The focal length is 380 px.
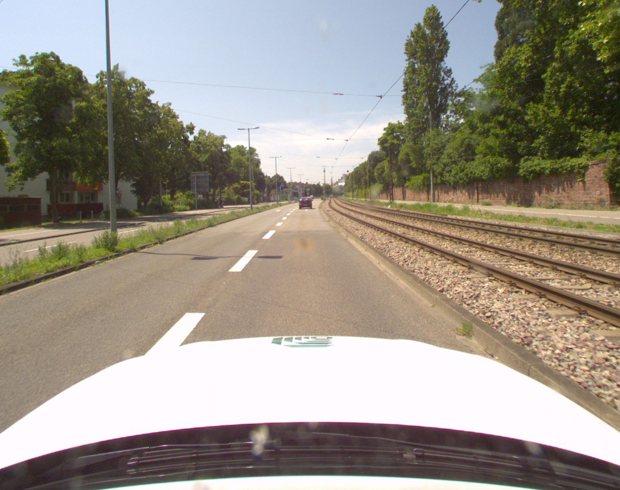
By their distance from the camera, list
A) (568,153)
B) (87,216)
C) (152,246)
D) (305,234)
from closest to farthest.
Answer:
(152,246)
(305,234)
(568,153)
(87,216)

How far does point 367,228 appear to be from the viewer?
16444mm

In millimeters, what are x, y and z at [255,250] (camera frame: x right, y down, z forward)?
(-1643, 121, 11136)

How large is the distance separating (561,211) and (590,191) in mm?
1536

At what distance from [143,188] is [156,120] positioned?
988cm

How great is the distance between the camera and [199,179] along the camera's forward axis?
183 ft

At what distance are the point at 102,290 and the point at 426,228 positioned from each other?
12469 millimetres

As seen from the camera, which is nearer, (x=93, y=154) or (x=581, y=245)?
(x=581, y=245)

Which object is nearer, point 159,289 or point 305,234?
point 159,289

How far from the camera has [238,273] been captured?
25.4ft

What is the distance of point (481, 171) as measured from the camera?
1164 inches

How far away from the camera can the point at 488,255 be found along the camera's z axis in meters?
8.84

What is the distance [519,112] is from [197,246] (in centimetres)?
2261

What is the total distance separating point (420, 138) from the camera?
43.8m

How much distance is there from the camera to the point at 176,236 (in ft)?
46.7

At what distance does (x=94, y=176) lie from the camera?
33307 mm

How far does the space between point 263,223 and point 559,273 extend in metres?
18.3

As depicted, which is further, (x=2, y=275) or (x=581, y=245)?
(x=581, y=245)

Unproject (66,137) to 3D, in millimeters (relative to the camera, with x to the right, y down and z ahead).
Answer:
(-18521, -8010, 26923)

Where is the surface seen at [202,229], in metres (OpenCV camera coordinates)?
(-5.35, -0.80, 18.37)

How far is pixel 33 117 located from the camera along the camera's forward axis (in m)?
23.3

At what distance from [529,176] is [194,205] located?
45614 millimetres

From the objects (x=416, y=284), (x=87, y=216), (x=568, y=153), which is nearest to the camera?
(x=416, y=284)
